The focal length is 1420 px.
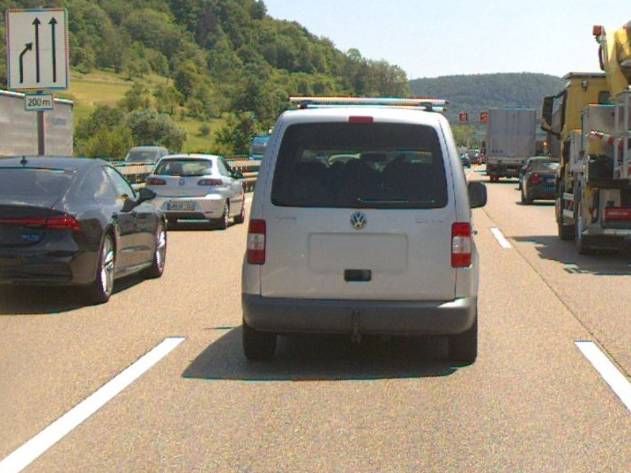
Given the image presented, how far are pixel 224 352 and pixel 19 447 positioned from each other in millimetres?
3620

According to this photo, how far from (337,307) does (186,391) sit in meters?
1.13

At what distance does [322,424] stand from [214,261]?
471 inches

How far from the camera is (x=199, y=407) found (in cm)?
870

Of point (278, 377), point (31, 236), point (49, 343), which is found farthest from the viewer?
point (31, 236)

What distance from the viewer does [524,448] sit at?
7.45m

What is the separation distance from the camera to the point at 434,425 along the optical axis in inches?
318

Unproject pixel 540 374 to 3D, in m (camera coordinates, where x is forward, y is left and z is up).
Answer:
(9.87, -1.56, -0.92)

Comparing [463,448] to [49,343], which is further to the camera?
[49,343]

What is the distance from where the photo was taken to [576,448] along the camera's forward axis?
739 cm

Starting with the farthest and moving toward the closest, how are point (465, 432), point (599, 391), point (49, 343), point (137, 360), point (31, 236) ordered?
point (31, 236)
point (49, 343)
point (137, 360)
point (599, 391)
point (465, 432)

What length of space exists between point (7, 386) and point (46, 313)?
4.10 meters

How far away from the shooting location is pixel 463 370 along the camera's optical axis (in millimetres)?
10104

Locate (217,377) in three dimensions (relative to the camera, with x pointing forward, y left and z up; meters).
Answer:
(9.86, 0.66, -0.91)

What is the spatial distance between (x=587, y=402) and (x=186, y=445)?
2.66 m

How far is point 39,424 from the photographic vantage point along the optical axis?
822cm

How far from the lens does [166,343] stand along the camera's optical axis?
11.4 m

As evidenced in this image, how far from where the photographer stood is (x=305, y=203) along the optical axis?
32.2ft

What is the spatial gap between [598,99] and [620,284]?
937cm

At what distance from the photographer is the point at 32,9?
2987 cm

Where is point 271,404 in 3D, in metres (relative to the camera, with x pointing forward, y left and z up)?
(8.77, 0.26, -0.97)

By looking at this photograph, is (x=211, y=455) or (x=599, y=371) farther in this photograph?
(x=599, y=371)

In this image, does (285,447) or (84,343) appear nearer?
(285,447)
